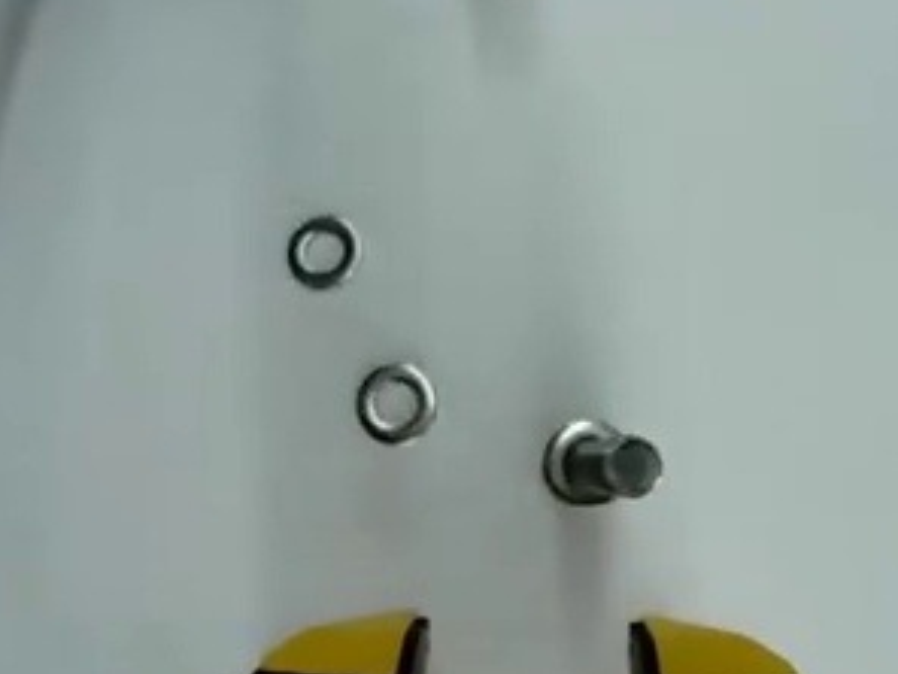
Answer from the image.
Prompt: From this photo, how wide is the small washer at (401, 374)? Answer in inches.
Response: About 0.7 inches.

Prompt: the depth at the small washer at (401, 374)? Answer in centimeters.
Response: About 15.3 centimeters.

